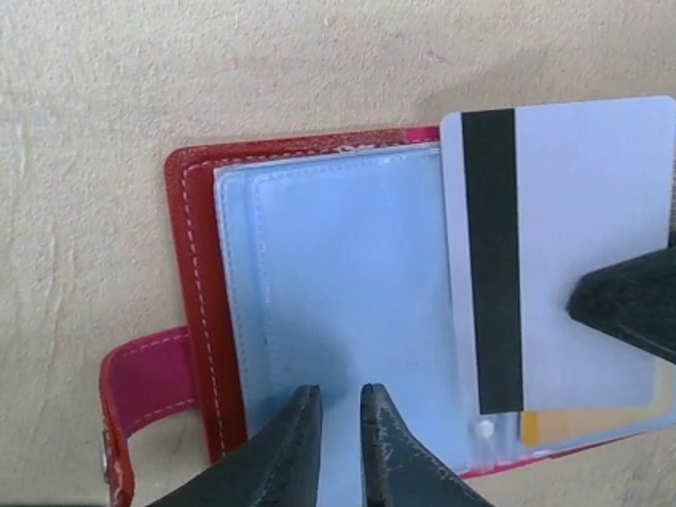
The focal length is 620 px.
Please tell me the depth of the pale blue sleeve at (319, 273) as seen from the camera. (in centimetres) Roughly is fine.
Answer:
around 15 centimetres
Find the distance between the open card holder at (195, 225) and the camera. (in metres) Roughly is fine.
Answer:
around 0.14 metres
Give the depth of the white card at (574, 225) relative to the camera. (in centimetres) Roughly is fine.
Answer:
around 16 centimetres
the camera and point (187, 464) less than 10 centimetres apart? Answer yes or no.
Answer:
no
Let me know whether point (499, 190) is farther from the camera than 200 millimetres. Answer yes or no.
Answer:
no
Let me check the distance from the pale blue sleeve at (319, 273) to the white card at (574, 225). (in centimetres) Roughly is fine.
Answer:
around 7 centimetres
